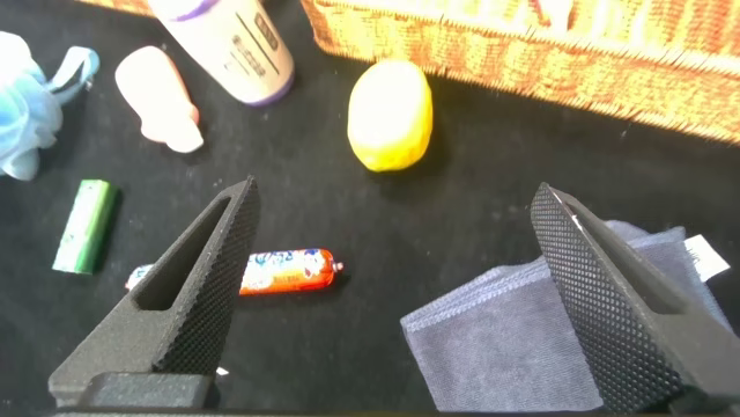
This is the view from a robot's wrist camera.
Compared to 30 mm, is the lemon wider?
Yes.

